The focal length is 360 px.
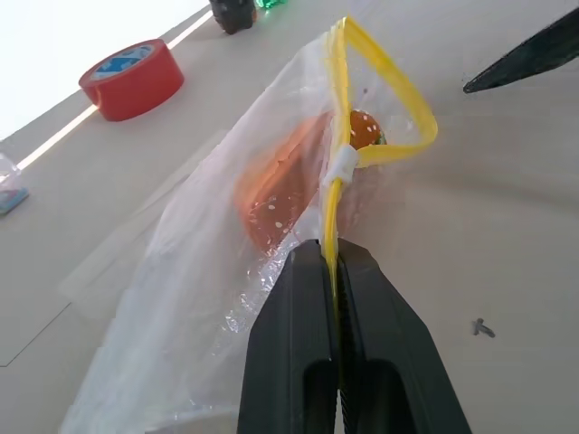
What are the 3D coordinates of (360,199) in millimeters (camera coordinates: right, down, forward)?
(40, -11, 199)

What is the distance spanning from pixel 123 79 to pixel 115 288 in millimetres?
258

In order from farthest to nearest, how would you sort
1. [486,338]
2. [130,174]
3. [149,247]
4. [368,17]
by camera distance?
[368,17], [130,174], [149,247], [486,338]

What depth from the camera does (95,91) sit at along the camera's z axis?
38.4cm

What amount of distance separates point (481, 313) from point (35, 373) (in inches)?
8.69

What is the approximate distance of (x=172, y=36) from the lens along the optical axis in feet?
1.90

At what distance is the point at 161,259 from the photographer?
21.0 centimetres

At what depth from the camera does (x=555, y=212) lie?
0.16 m

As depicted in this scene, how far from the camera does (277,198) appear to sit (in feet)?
0.57

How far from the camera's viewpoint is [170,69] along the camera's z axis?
1.327 ft

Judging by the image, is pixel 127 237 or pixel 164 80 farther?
pixel 164 80

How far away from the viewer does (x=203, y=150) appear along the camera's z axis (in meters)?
0.29

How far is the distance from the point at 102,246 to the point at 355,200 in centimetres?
17.5

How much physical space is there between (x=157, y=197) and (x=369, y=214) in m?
0.16

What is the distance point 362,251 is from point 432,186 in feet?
0.42

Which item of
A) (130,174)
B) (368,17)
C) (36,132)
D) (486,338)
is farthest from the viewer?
(36,132)

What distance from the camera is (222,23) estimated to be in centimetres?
48.2

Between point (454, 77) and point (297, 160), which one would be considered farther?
point (454, 77)

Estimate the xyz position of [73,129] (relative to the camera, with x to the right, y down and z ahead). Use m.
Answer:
(-0.261, -0.109, 0.428)

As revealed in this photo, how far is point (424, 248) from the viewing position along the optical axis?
6.67 inches

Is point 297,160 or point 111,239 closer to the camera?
point 297,160

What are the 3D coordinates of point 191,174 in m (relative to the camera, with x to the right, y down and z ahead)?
(-0.074, -0.034, 0.270)

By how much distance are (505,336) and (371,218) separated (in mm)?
82
